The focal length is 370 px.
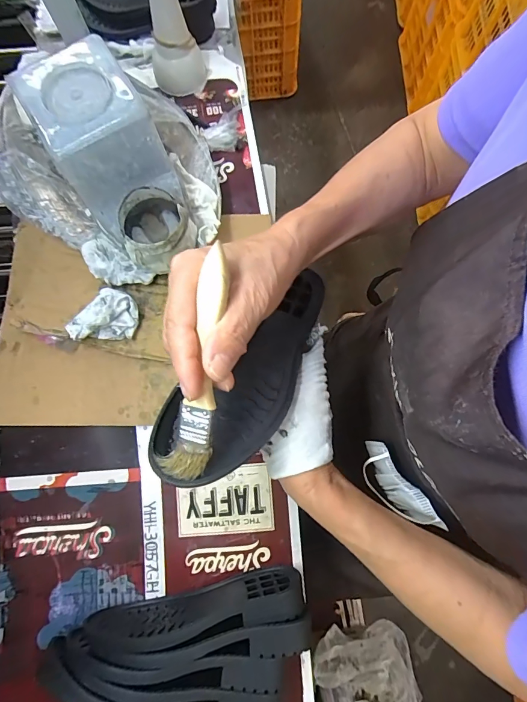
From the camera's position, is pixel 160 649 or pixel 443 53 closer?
pixel 160 649

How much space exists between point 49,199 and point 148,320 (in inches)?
7.97

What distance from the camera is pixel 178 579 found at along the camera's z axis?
39.0cm

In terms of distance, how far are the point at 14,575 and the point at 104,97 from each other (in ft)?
1.623

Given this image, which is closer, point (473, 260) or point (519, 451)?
point (519, 451)

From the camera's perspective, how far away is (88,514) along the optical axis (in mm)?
401

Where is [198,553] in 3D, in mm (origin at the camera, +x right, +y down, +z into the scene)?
(-70, 219, 393)

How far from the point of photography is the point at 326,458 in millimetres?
275

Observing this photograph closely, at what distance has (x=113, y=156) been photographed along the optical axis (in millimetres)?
354

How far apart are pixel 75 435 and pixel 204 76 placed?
510 millimetres

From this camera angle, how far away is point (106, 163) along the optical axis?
35.7 centimetres

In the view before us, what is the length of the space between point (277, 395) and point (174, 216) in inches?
9.96

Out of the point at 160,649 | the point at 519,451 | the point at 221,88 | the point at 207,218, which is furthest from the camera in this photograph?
the point at 221,88

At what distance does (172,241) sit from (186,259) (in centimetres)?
18.8

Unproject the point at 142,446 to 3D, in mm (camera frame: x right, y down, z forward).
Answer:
(-135, 107, 410)

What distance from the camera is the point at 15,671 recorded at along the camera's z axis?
379 millimetres

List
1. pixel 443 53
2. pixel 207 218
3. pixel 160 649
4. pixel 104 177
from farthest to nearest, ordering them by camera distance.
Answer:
1. pixel 443 53
2. pixel 207 218
3. pixel 104 177
4. pixel 160 649

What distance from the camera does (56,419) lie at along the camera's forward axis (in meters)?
0.404

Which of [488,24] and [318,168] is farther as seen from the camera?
[318,168]

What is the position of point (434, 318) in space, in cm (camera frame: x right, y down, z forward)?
(10.0, -1.9, 21.2)

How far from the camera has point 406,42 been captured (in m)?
1.369

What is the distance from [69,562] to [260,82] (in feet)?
5.134

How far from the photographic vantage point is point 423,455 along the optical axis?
22.9 cm
